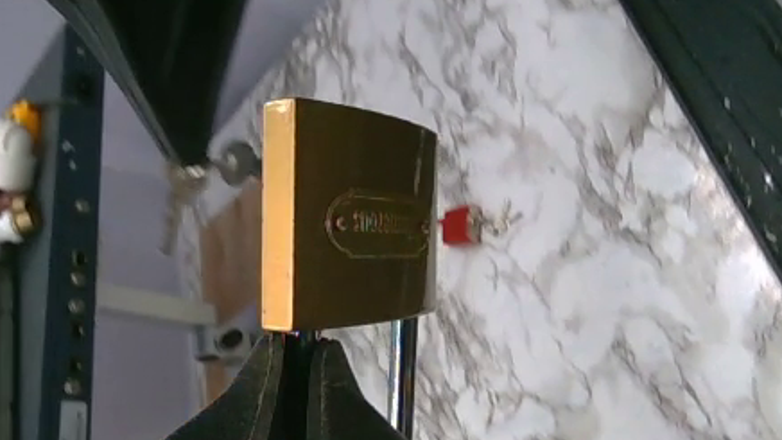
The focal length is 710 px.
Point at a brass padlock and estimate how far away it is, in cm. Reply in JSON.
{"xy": [350, 173], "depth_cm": 14.7}
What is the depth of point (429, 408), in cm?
63.6
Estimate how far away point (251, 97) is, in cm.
100.4
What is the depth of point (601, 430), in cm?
50.3
